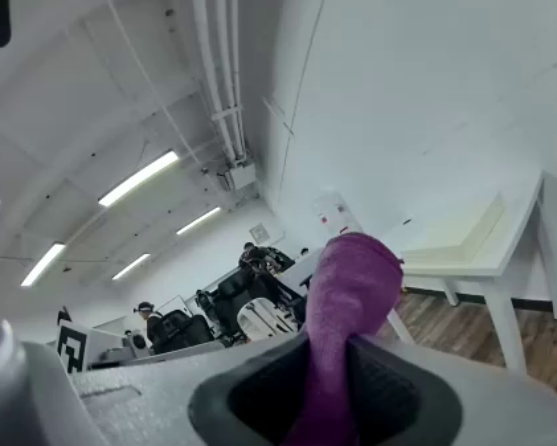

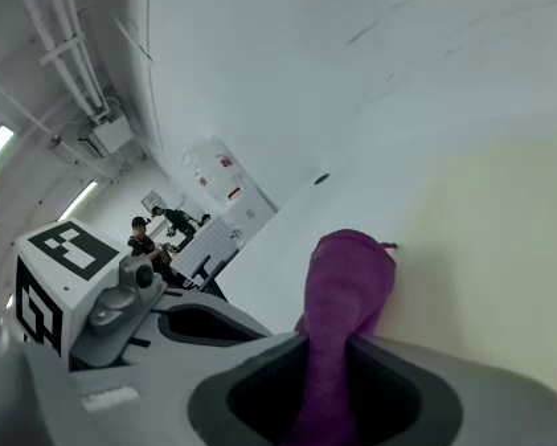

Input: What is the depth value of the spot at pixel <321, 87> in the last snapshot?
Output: roughly 0.561 meters
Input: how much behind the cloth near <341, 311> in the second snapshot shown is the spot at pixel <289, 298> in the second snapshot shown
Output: roughly 0.228 meters
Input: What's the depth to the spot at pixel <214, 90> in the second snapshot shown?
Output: roughly 0.990 meters
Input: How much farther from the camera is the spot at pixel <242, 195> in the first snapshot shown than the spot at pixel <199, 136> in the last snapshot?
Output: 3.793 meters
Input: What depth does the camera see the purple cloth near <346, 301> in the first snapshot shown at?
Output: roughly 0.099 meters
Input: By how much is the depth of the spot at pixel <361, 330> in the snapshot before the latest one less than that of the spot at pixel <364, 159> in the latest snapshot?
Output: 0.472 meters
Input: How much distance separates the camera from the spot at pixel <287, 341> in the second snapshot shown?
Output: roughly 0.091 meters
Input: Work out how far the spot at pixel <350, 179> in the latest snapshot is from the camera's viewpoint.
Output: roughly 0.521 meters
